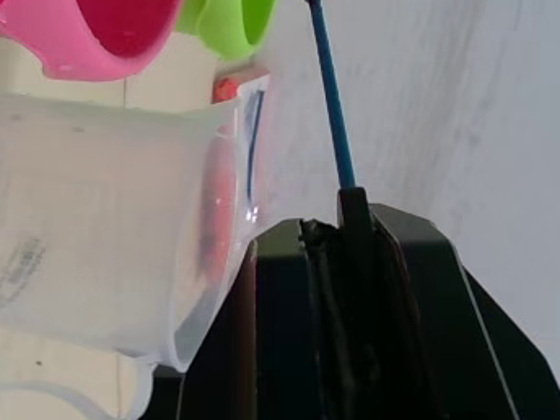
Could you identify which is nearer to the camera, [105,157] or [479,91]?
[105,157]

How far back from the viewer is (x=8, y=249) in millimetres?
198

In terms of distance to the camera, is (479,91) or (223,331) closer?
(223,331)

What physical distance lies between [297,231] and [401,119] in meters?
0.70

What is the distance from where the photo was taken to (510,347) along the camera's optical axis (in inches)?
2.54

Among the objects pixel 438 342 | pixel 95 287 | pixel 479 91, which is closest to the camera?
pixel 438 342

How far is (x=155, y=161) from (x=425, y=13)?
1.982 ft

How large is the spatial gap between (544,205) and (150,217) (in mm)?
635

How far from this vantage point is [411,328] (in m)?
0.06

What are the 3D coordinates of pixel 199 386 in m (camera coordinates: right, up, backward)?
(-0.008, -0.018, -0.064)

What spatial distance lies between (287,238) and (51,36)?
95 millimetres

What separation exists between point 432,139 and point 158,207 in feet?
1.98

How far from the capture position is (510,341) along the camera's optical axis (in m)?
0.07

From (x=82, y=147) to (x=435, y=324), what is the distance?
0.523 feet

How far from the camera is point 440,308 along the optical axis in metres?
0.07

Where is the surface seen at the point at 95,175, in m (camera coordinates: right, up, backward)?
(-0.056, 0.010, -0.196)

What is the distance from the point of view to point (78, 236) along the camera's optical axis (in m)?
0.19

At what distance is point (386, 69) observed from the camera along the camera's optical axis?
0.75m

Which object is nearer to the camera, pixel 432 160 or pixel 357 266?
pixel 357 266

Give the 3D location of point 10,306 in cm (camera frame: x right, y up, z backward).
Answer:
(-8.7, -3.1, -20.4)

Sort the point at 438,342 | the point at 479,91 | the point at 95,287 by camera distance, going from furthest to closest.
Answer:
the point at 479,91, the point at 95,287, the point at 438,342

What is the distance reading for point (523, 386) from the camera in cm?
6.1

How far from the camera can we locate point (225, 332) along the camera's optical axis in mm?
67
